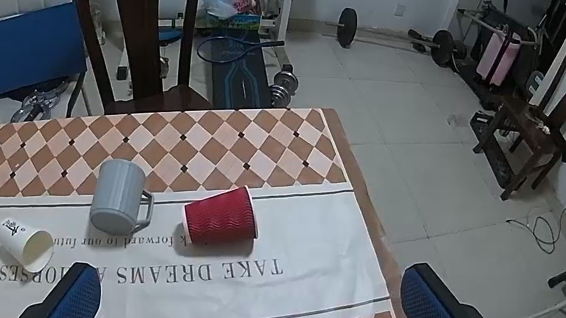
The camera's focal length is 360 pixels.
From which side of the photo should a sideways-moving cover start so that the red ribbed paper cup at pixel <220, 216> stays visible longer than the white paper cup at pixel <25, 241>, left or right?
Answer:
left
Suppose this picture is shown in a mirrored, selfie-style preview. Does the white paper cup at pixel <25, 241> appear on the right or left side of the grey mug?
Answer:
right
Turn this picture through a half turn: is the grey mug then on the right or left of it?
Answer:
right
